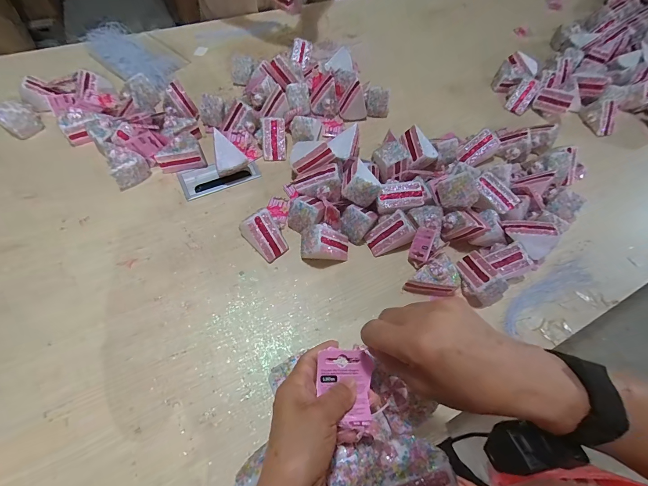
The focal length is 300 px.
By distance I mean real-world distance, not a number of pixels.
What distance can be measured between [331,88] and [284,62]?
0.150 m

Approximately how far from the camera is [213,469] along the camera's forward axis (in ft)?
1.386

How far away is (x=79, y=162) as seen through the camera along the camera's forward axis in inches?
26.46

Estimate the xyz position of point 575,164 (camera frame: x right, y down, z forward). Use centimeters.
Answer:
(65.9, -20.6, 79.5)

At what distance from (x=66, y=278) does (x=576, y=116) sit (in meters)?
1.402

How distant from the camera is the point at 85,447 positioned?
43.0 cm

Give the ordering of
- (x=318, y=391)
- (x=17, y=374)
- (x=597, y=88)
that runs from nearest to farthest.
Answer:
(x=318, y=391), (x=17, y=374), (x=597, y=88)

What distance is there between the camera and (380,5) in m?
1.189

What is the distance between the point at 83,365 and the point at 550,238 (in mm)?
846

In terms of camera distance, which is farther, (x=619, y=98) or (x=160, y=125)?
(x=619, y=98)

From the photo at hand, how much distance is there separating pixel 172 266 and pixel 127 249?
0.099 meters

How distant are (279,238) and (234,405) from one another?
286mm

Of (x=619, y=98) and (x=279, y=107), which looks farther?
(x=619, y=98)

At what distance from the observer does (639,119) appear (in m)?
1.103

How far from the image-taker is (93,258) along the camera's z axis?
1.847 ft

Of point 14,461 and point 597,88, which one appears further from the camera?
point 597,88

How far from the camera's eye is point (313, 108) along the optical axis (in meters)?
0.791

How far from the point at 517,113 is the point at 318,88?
0.617 metres

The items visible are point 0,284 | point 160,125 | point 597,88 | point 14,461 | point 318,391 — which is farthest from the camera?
point 597,88

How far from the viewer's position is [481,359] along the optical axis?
0.674ft

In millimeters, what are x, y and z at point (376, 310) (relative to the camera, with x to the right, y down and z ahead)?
(96, 122, 551)

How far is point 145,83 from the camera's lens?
2.502 ft

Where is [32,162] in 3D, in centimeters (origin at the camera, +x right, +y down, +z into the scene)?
(-63.9, -17.7, 66.5)
